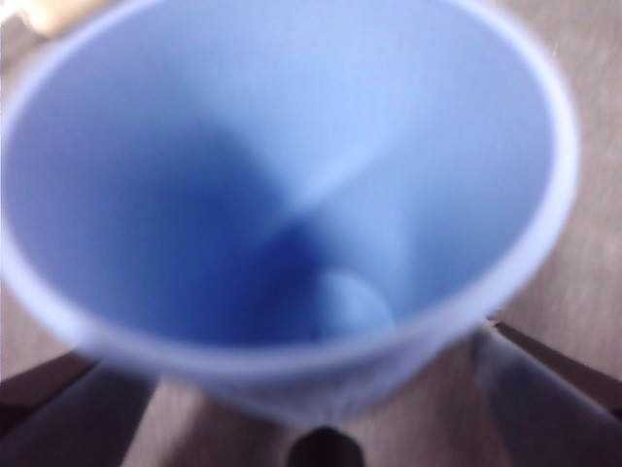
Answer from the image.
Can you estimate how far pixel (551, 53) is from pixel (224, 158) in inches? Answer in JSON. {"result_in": 8.1}
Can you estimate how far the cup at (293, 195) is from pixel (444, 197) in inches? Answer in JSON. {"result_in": 2.0}
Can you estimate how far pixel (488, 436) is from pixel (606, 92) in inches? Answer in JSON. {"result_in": 7.8}
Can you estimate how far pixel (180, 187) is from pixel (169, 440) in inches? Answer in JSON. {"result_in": 2.2}
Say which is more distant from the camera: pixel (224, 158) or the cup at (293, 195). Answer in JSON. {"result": "cup at (293, 195)"}
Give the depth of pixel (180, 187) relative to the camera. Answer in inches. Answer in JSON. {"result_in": 4.0}
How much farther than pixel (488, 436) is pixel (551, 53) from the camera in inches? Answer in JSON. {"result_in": 5.7}
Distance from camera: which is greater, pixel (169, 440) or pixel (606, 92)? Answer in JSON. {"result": "pixel (606, 92)"}
